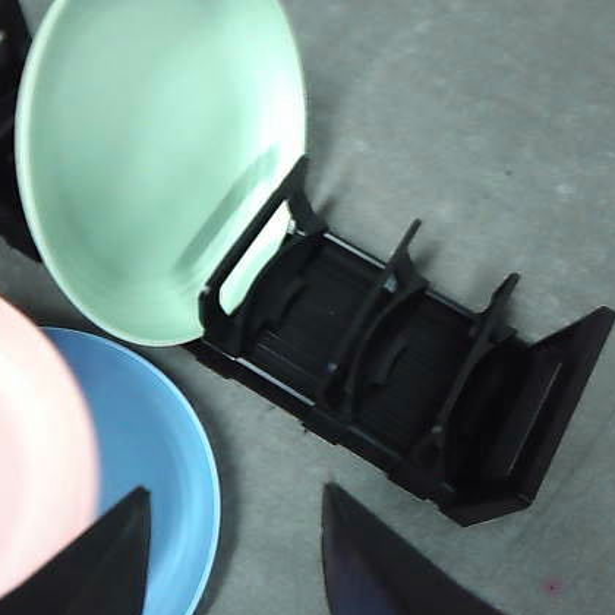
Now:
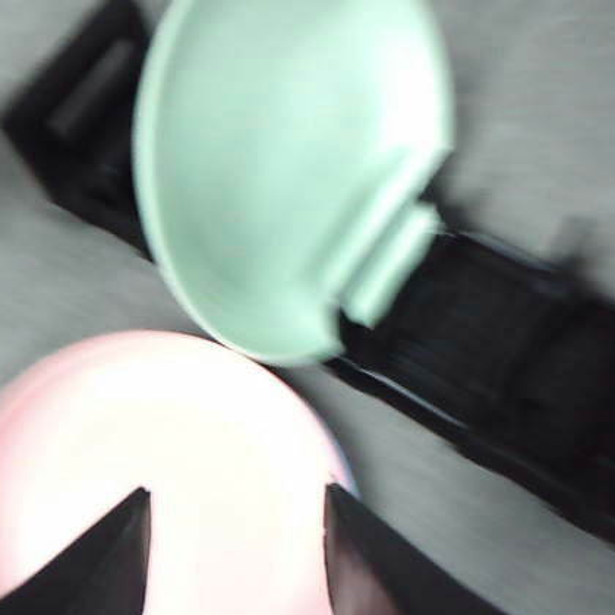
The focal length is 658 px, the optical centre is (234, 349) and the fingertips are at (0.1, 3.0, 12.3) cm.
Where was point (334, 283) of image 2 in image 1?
[204, 276]
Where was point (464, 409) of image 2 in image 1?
[312, 388]
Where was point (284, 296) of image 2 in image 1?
[156, 285]
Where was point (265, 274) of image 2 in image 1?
[139, 263]
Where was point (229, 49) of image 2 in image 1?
[112, 43]
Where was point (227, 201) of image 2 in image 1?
[103, 191]
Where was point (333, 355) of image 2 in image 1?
[194, 338]
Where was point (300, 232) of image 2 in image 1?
[174, 227]
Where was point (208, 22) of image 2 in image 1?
[95, 15]
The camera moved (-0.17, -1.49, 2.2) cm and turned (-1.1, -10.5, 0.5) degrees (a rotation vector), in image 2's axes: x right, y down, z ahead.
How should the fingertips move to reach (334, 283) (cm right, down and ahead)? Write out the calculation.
In image 1: (204, 276)
Lens distortion: small
Without the rotation = (204, 276) rotated by (1.1, 10.5, -0.5) degrees = (325, 262)
Disparity in y = 262 - 283 = -21 px
Pixels from centre = 262 - 349 = -87 px
Depth = (focal length × move down - pixels from centre × move ahead) / disparity = (658 × (-1.49) - (-87) × 2.2) / (-21) = (-980.42 - (-191.4)) / (-21) = -789.02 / (-21) = 37.6 cm
Right of the camera = (x - centre x) × depth / focal length = (334 - 234) × 37.6 / 658 = 5.7 cm
Down from the camera = (y - centre y) × depth / focal length = (283 - 349) × 37.6 / 658 = -3.8 cm
From the fingertips = (right, down, depth) - fingertips = (5.7, -3.8, 37.6) - (0.1, 3.0, 12.3) = (5.6, -6.8, 25.3) cm
If I closed now, would that point be between the fingertips? no
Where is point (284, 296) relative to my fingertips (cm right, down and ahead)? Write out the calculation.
In image 1: (156, 285)
Lens distortion: small
Without the rotation = (156, 285) rotated by (1.1, 10.5, -0.5) degrees = (276, 273)
Disparity in y = 273 - 296 = -23 px
Pixels from centre = 273 - 349 = -76 px
Depth = (focal length × move down - pixels from centre × move ahead) / disparity = (658 × (-1.49) - (-76) × 2.2) / (-23) = (-980.42 - (-167.2)) / (-23) = -813.22 / (-23) = 35.4 cm
Right of the camera = (x - centre x) × depth / focal length = (284 - 234) × 35.4 / 658 = 2.7 cm
Down from the camera = (y - centre y) × depth / focal length = (296 - 349) × 35.4 / 658 = -2.9 cm
From the fingertips = (right, down, depth) - fingertips = (2.7, -2.9, 35.4) - (0.1, 3.0, 12.3) = (2.6, -5.9, 23.1) cm
If I closed now, would that point be between the fingertips? no
